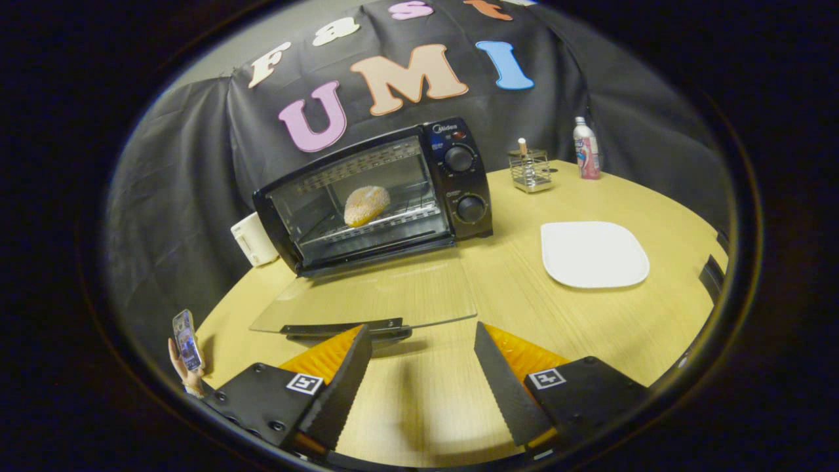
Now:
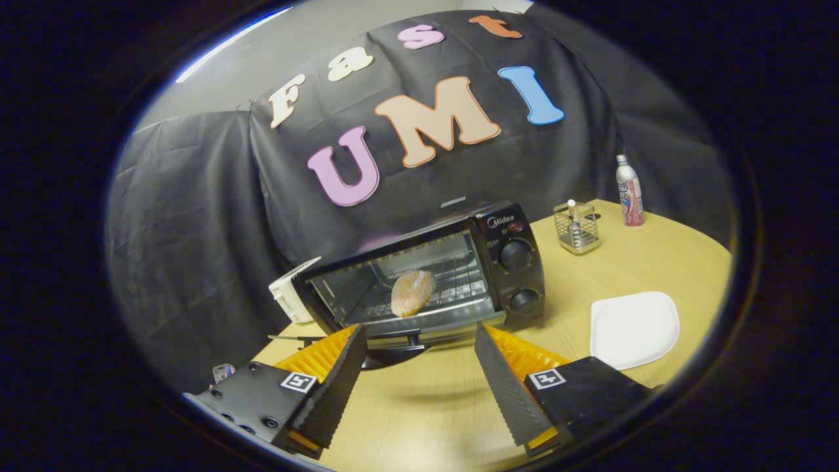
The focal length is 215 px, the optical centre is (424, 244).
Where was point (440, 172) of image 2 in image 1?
[406, 121]
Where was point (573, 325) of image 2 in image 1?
[523, 244]
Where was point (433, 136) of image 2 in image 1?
[402, 90]
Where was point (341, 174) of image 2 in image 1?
[310, 123]
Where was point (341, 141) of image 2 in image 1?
[313, 94]
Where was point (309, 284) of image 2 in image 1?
[269, 200]
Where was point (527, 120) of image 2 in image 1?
[496, 84]
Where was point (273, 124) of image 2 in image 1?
[250, 85]
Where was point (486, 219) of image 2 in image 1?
[431, 126]
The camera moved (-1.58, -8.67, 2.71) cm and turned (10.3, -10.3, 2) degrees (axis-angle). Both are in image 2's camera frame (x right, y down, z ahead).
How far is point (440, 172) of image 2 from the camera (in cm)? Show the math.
Match in image 1: (406, 121)
Lens distortion: too large to triangulate
Depth by eye ~ 66.7 cm
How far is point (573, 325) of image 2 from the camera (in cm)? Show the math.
Match in image 1: (523, 244)
Lens distortion: too large to triangulate
Depth by eye ~ 21.9 cm
